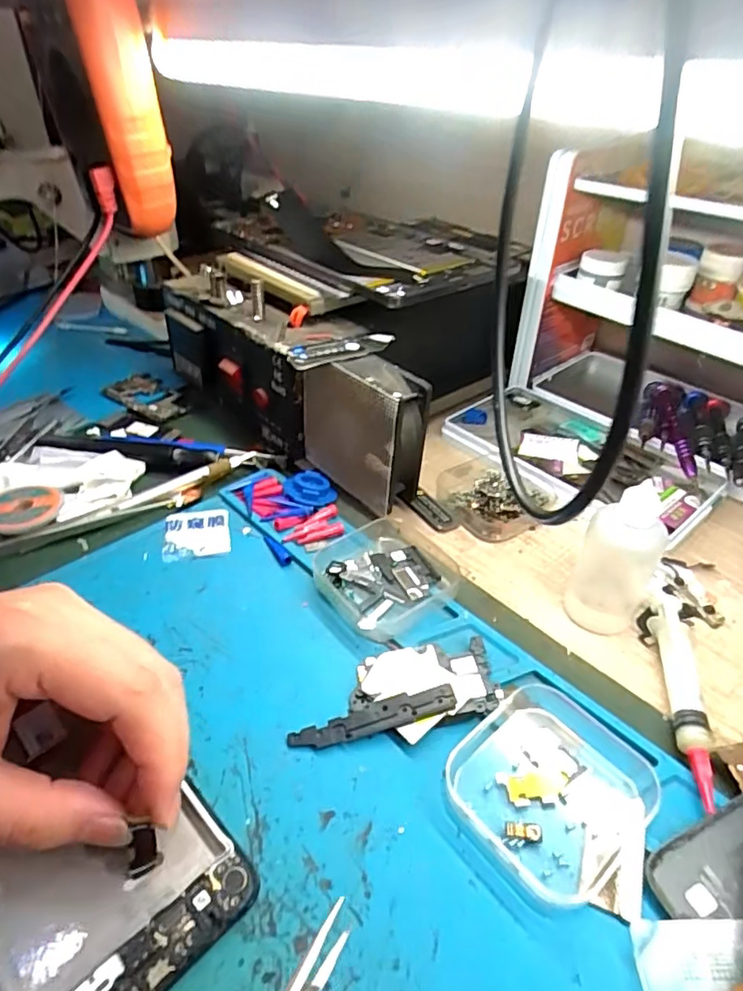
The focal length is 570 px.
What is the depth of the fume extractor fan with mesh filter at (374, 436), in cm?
34.8
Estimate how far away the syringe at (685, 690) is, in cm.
25.8
